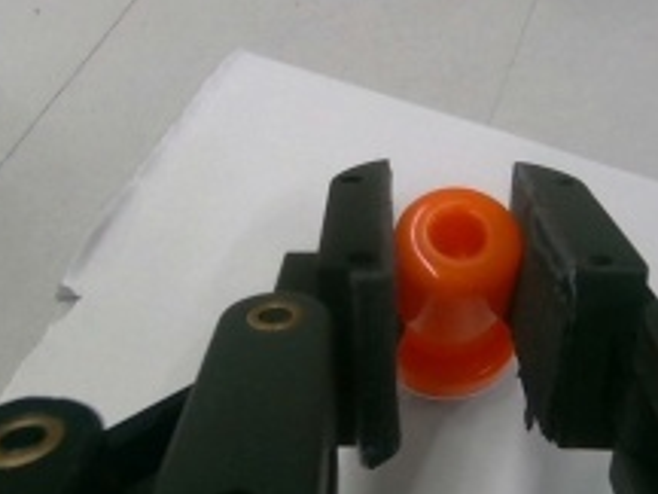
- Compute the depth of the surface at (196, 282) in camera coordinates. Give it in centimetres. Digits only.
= 12.9
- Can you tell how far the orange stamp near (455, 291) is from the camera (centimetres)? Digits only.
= 9.0
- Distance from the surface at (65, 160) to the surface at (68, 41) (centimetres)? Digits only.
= 3.5
